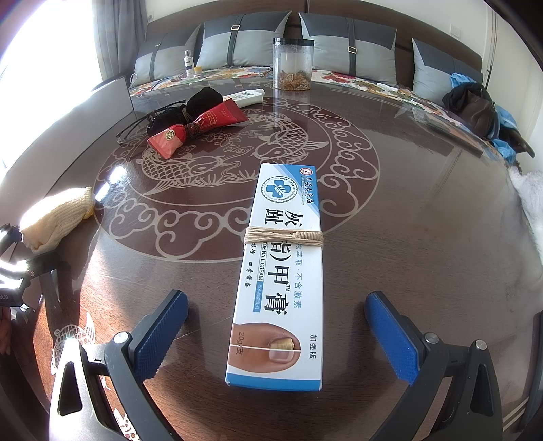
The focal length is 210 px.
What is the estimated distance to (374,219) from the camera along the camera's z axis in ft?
0.493

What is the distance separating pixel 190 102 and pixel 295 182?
0.692ft

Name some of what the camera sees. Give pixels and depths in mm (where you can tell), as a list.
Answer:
- tan rubber band (283, 236)
- long white-and-blue nail cream box (281, 271): 100 mm
- white tube (246, 97): 276 mm
- dark bag (474, 109)
- clear plastic jar (293, 63)

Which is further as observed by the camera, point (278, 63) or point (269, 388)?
point (278, 63)

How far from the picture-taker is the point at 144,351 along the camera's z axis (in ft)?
0.202

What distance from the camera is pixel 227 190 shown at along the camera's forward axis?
0.553ft

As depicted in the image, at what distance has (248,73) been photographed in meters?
0.751

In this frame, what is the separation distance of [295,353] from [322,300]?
0.089ft

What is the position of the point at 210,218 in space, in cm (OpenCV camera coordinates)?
(-4.8, -1.1, 15.0)

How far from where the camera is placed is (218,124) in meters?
0.226

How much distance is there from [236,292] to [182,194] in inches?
4.01

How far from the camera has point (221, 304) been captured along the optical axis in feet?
0.369

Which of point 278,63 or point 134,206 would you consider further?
point 278,63

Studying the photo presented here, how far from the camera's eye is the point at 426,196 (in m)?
0.169

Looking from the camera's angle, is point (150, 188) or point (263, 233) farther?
point (150, 188)

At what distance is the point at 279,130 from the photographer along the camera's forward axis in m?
0.234

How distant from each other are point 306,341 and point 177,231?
11.6cm

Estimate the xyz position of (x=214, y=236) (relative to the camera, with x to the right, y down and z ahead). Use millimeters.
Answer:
(-42, 3, 141)
